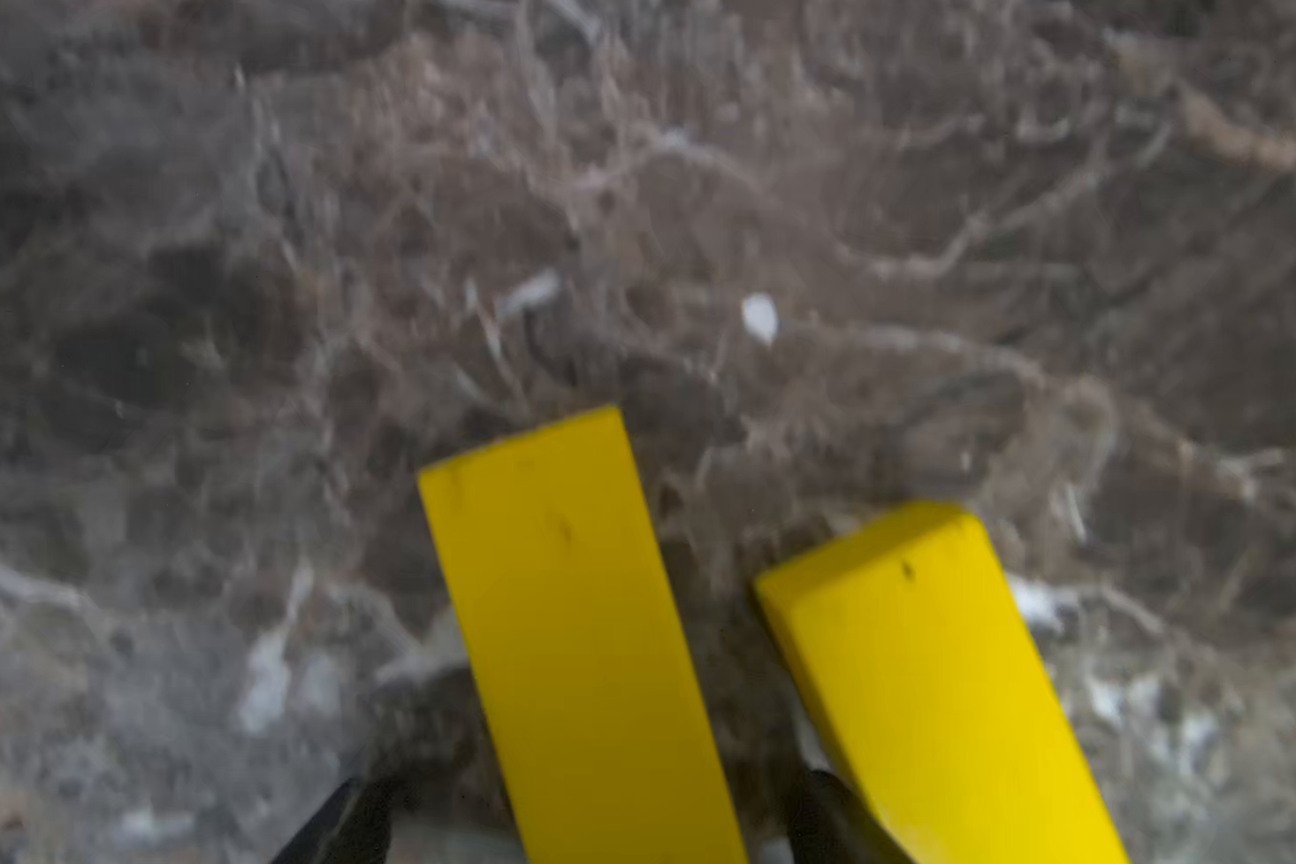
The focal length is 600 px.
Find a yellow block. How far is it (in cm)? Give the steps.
Pixel: (648, 796)
Edge pixels: (501, 763), (702, 705)
Apparent size = √((702 − 501)² + (763 − 705)²) = 209 px
True size ≈ 2.8 cm
Depth = focal length × true size / apparent size = 600 × 2.8 / 209 = 8.0 cm
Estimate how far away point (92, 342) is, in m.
0.097
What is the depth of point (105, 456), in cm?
9.8
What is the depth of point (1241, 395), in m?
0.094
